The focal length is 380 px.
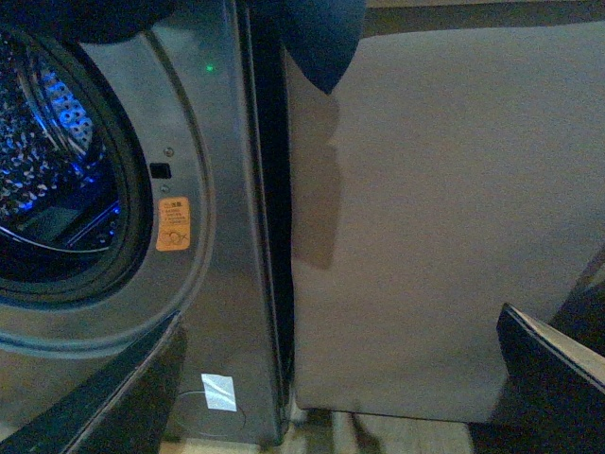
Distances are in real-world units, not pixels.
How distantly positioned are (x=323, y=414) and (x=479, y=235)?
0.395 m

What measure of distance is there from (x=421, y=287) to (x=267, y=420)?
1.031ft

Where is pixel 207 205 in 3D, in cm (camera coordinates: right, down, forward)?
(-9.1, -2.5, 35.8)

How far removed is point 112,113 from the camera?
31.9 centimetres

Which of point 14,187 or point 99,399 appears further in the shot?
point 14,187

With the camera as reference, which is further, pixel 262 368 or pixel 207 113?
pixel 262 368

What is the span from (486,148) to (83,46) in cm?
33.7

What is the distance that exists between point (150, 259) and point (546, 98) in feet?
1.292

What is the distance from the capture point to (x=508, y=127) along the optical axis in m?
0.310

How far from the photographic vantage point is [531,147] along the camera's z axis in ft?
1.037

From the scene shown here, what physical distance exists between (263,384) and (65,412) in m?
0.462

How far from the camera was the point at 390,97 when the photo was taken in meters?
0.307

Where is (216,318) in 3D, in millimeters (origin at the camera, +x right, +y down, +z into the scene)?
(-99, 99, 432)

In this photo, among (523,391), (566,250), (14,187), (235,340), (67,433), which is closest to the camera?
(67,433)

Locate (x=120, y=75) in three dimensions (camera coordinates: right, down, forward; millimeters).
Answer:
(-147, -126, 300)

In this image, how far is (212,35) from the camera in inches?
10.91

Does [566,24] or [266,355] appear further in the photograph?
[266,355]

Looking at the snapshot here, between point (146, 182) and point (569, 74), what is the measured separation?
369 millimetres

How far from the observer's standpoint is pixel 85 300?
0.452 m

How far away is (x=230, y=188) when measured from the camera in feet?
1.136

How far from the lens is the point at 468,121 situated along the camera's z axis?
310 mm

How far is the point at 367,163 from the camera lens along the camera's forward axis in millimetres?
341

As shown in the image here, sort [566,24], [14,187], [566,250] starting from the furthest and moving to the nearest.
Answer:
[14,187], [566,250], [566,24]
